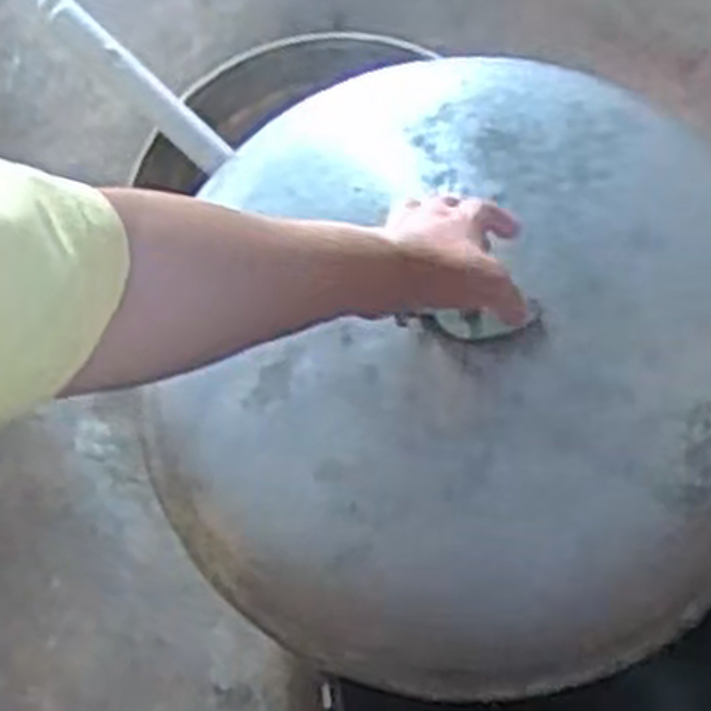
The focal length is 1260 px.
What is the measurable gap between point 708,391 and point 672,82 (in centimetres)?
65.5

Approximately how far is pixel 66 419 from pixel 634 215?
65.8 centimetres

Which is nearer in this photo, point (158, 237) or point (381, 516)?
point (158, 237)

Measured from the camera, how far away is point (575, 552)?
75.9cm

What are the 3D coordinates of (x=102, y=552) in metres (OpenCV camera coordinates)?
(-0.243, 0.191, 1.247)

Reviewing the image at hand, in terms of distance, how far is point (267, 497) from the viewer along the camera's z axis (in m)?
0.793

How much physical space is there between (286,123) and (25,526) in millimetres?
535

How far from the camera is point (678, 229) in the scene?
32.38 inches

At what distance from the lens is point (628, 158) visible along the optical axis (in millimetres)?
835

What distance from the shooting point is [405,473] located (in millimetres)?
773

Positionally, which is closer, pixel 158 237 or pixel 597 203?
pixel 158 237

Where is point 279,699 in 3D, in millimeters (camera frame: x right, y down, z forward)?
(-69, 316, 1166)

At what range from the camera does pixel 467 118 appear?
0.860m

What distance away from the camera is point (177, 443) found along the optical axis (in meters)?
0.819

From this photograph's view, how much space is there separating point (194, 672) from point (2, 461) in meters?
0.282

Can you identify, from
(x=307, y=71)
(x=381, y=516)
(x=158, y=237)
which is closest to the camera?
(x=158, y=237)

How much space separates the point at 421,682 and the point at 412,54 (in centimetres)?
46.2

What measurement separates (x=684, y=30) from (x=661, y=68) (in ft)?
0.152

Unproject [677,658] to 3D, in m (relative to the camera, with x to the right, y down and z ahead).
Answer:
(0.200, 0.188, 0.766)

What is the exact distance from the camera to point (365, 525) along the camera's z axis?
778mm

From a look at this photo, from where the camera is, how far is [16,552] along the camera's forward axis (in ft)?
4.072

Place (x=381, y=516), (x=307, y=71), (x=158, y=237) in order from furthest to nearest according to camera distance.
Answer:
(x=307, y=71), (x=381, y=516), (x=158, y=237)
